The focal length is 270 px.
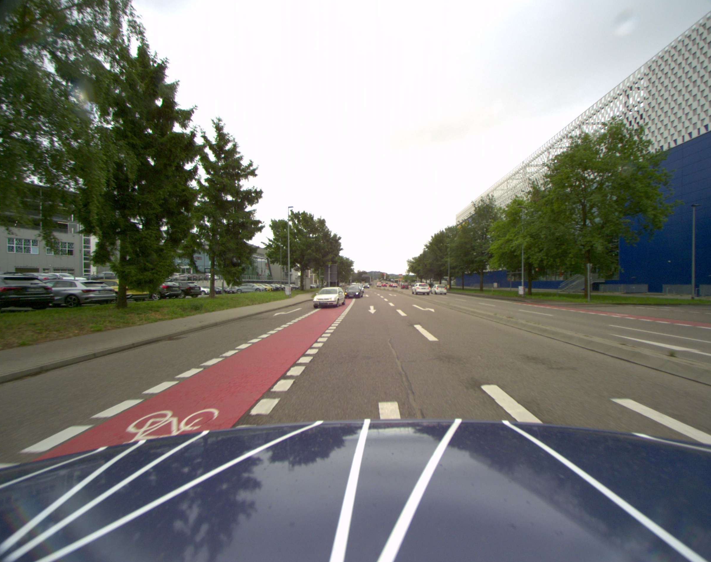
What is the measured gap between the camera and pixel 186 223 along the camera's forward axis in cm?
1287

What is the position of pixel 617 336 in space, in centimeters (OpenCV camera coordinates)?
(806, 171, 785)

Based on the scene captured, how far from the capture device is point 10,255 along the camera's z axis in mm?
57611

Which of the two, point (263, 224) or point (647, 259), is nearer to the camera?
point (263, 224)

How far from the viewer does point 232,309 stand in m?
17.8

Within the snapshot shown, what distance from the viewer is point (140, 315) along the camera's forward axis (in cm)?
1207

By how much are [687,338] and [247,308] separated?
20.8 metres

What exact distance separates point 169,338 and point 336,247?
39.3 m

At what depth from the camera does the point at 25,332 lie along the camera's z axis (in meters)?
8.17

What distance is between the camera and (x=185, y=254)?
19540mm

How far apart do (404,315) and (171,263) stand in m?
11.7

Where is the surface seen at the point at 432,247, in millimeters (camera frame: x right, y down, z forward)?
(19911, -8582, 68637)

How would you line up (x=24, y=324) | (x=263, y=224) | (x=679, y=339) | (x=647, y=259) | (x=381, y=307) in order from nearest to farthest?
1. (x=679, y=339)
2. (x=24, y=324)
3. (x=381, y=307)
4. (x=263, y=224)
5. (x=647, y=259)

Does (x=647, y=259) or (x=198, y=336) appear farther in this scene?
(x=647, y=259)

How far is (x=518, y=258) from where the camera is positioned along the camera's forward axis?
34384 millimetres

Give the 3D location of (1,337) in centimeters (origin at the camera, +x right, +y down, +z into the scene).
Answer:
(-937, 150, 759)

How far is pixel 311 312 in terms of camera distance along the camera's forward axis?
16874mm

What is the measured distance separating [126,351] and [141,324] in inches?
183

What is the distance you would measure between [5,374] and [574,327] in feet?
50.7

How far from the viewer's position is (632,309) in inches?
633

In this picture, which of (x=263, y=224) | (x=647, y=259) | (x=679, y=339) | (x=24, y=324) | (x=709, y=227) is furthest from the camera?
(x=647, y=259)

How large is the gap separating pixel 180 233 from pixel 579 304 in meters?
27.0

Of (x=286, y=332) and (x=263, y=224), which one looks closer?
(x=286, y=332)
